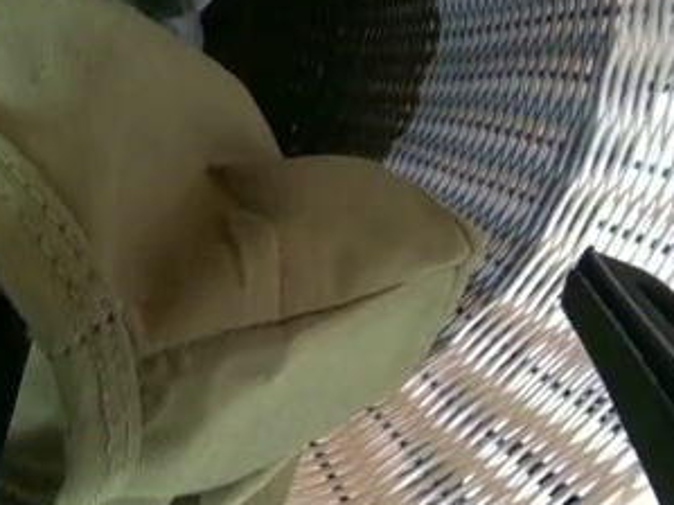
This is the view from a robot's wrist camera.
Pick the nearer of the surface at 472,118 and the surface at 533,364.
=> surface at 533,364
Give the depth of the surface at 571,145 relative to the camera. Give it in inches.
=> 16.6
What's the camera's distance to the surface at 388,481? Give it in inches.
=> 14.9
is the camera less than 20 in away from the surface at 528,411
=> Yes
Using depth, how far is the surface at 533,364 from the surface at 528,411? Give it in inches.
=> 1.1
distance camera the surface at 632,197
Give it in inches.
=> 15.4
distance from the surface at 632,197 to the surface at 472,118? Give it in inches.
=> 4.7
Can you tell how far the surface at 652,102 is from the camera? Give it in inches.
=> 15.1
